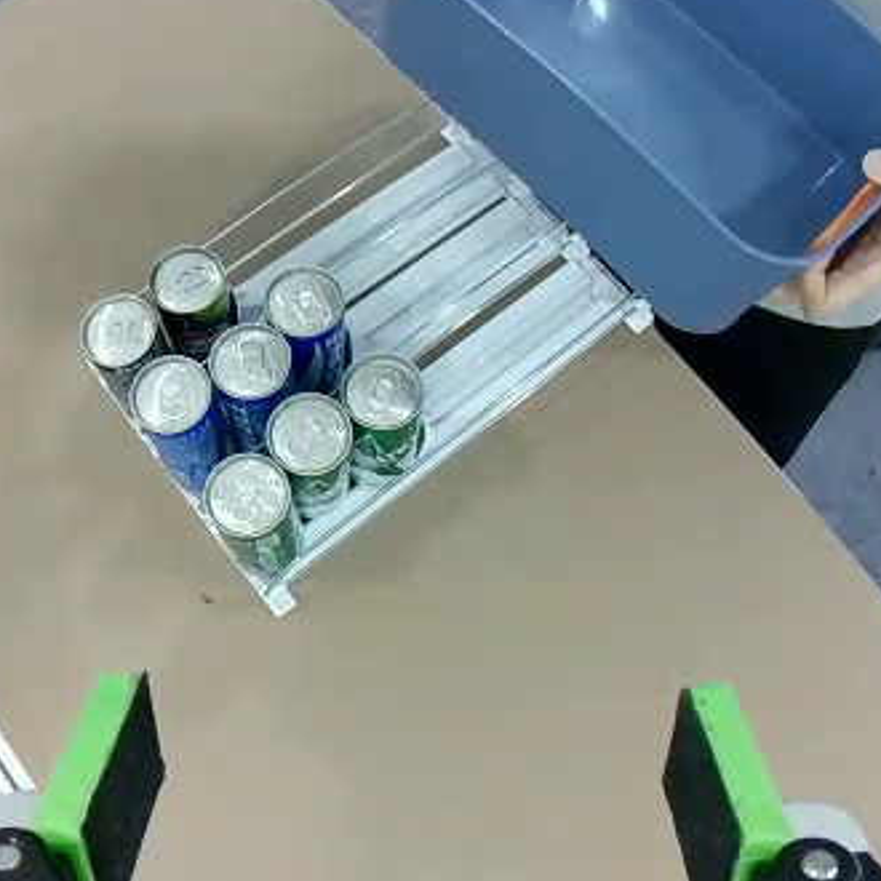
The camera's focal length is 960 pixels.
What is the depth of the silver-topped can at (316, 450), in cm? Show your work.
Real size ~ 4.5 cm
Opposite edges: (283, 467), (350, 434)
Apparent size = sqrt((350 - 283)**2 + (467 - 434)**2) = 75 px
Distance from the camera = focal length * real size / apparent size = 960 * 4.5 / 75 = 57.6 cm
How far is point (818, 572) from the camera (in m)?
0.704
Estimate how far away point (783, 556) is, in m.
0.707
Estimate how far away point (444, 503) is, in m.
0.710
